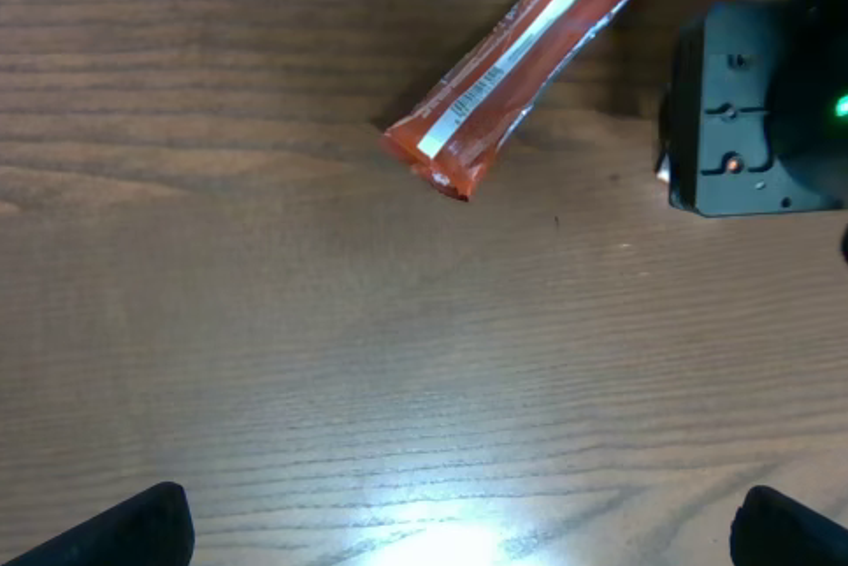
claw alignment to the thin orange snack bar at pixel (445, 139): 0.2 inches to the left; 1.2 inches up
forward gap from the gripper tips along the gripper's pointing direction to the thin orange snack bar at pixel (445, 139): 7.8 inches
